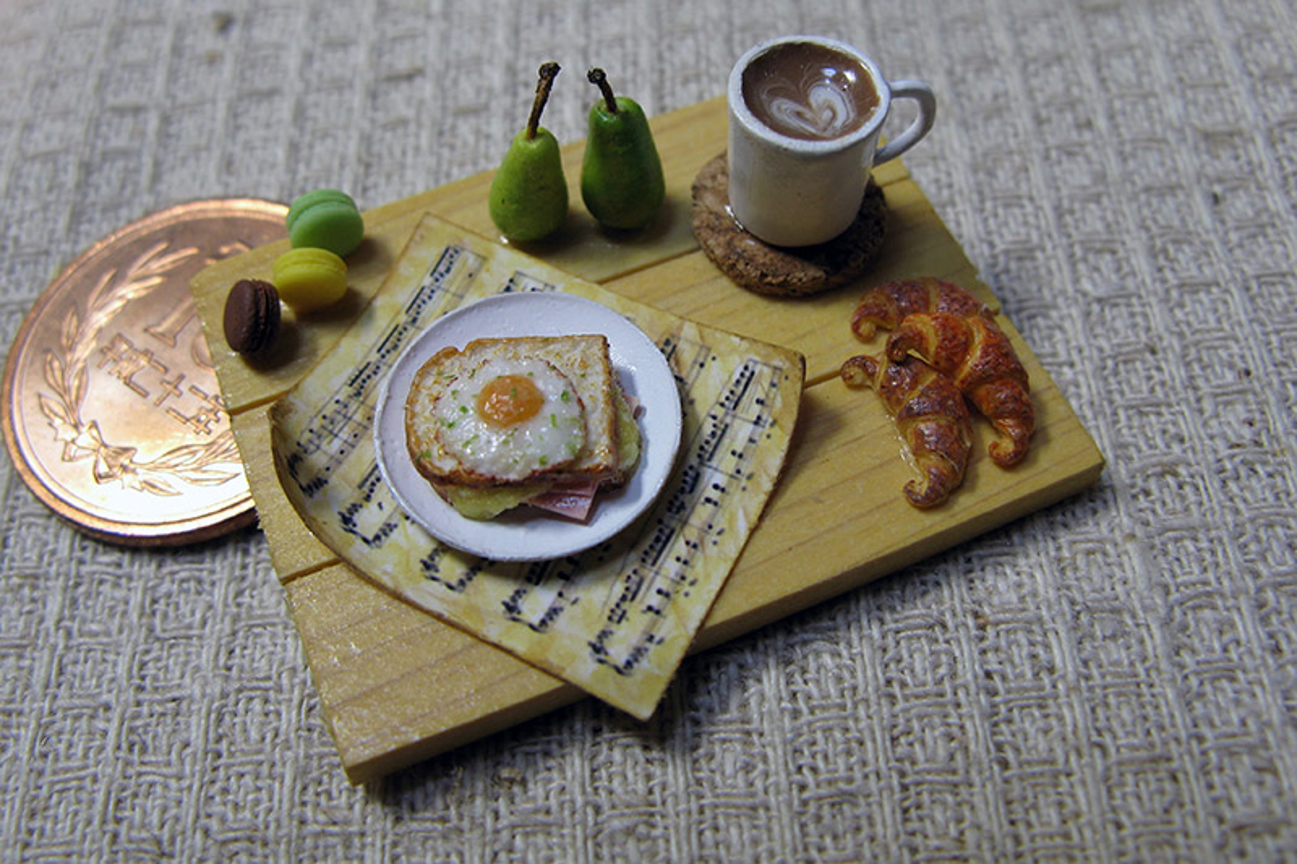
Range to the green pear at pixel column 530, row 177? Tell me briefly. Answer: Roughly 9.7 centimetres.
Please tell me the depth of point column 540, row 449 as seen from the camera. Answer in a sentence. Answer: I'd say 8.7 centimetres.
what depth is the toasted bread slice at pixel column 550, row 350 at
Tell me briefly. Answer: Looks like 9.2 centimetres.
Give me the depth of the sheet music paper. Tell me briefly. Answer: Looks like 9.0 centimetres.
